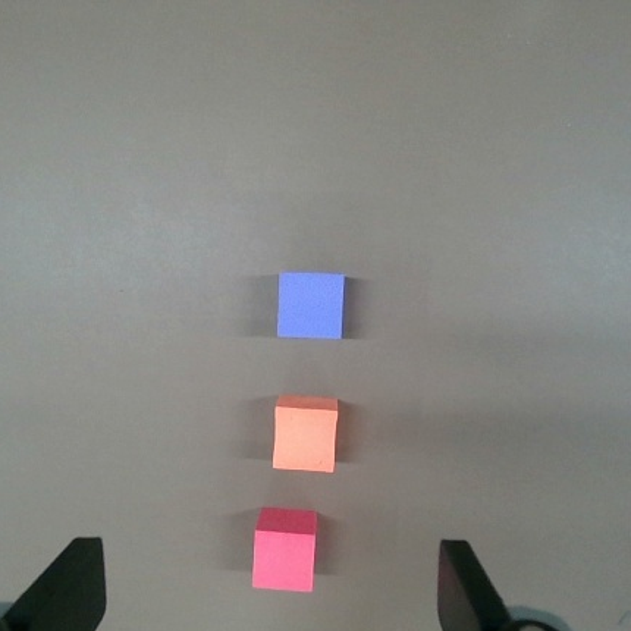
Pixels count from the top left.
**Question:** Operator question: how far should I jog the arm left/right and up/down to center on the purple-blue cube at (311,304)? Measure in cm. Don't use digits.
**Answer:** right one centimetre; up eight centimetres

**Question:** Check whether the camera can see a pinkish-red cube. Answer yes or no.
**Answer:** yes

**Question:** Approach-axis distance from fingertips to the orange block, please. Measure in cm. Don't use digits.
**Answer:** thirty-eight centimetres

